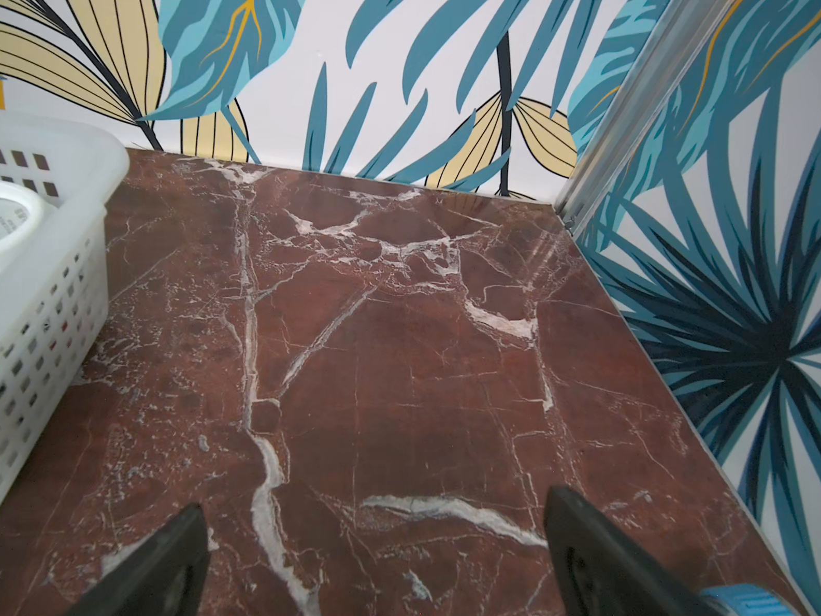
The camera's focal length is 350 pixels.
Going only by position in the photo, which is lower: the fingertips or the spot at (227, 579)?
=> the spot at (227, 579)
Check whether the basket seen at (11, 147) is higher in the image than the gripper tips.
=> yes
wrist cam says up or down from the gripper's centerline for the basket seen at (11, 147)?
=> up
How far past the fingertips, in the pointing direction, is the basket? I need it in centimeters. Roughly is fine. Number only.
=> 14
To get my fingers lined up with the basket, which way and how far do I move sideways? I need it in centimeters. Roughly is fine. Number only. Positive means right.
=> -20
